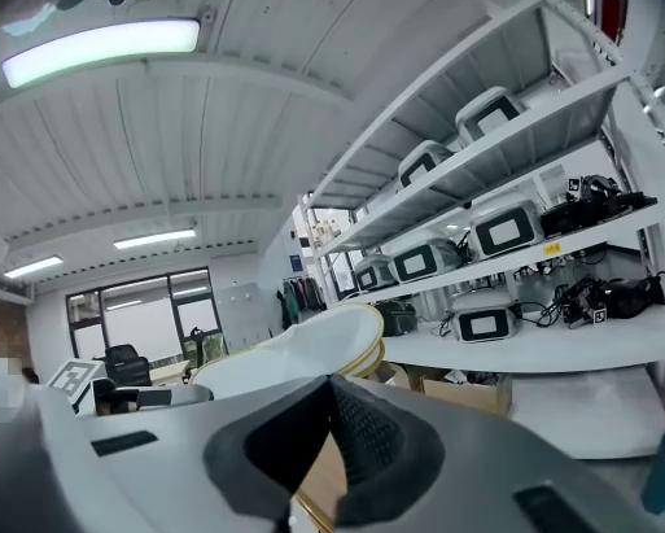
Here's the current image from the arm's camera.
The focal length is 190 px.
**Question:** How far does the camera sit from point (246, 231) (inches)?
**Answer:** Roughly 154.7 inches

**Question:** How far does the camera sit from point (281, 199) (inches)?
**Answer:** Roughly 123.0 inches

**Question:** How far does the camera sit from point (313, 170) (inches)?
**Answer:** Roughly 95.3 inches

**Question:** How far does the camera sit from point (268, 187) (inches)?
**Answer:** Roughly 108.9 inches

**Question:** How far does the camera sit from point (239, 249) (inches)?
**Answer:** Roughly 170.8 inches

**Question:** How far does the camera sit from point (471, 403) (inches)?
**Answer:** Roughly 26.7 inches

